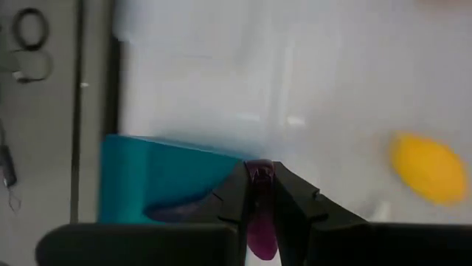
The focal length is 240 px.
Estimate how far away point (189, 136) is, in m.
0.31
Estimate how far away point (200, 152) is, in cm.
30.6
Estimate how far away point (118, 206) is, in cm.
30.1
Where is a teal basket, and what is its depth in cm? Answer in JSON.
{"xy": [163, 173], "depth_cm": 32.6}
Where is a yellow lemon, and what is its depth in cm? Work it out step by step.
Pixel: (428, 166)
Endpoints: (414, 189), (445, 146)
Span in the image = √((445 - 414)² + (189 - 146)²) = 53 px
Physical span ≈ 4.4 cm
Depth = focal length · physical span / span in the image = 240 · 4.4 / 53 = 19.9 cm
